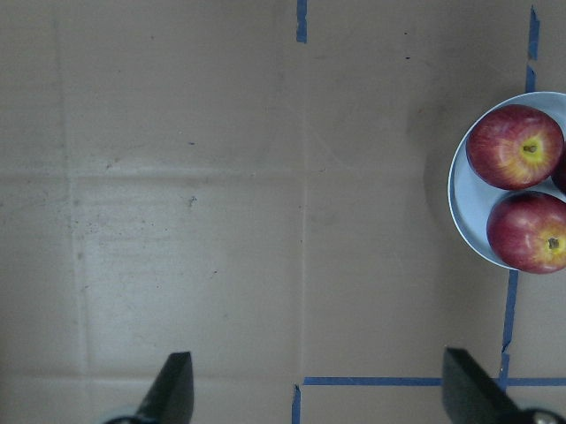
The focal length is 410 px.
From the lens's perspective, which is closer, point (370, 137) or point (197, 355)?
point (370, 137)

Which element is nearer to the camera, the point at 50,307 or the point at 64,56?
the point at 64,56

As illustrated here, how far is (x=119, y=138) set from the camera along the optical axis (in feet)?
1.417

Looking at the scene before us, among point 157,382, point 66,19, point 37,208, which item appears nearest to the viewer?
point 157,382

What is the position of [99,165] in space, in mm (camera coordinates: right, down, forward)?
(-196, -51, 436)

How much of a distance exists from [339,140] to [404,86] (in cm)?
8.6

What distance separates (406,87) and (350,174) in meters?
0.105

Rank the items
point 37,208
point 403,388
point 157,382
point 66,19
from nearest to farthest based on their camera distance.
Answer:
point 157,382
point 66,19
point 37,208
point 403,388

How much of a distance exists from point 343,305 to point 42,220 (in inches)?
13.47

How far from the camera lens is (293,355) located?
0.467 metres

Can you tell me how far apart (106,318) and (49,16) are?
1.064 ft

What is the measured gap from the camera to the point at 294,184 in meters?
0.438

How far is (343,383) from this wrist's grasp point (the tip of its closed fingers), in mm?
345

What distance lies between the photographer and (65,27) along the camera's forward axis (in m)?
0.415

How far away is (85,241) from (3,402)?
0.732 feet

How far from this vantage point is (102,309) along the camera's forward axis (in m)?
0.460

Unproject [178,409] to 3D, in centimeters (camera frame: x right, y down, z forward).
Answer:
(-3.3, 6.1, 12.7)

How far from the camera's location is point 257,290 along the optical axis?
0.456m

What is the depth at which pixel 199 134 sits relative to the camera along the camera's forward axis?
0.431m

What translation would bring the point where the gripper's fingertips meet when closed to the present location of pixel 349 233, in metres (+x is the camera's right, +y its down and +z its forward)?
(0.059, -0.036, 0.285)

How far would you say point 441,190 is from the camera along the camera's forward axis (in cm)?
43.8

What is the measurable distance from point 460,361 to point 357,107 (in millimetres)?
333

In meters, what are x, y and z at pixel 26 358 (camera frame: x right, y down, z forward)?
(-0.296, 0.167, 0.469)

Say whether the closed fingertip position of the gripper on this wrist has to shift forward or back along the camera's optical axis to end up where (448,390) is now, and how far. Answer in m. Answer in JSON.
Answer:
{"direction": "back", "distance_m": 0.020}

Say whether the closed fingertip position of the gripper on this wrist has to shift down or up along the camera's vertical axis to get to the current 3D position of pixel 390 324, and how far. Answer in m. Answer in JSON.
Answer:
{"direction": "down", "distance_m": 0.067}

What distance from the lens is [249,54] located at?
1.372 ft

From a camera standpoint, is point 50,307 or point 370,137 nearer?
point 370,137
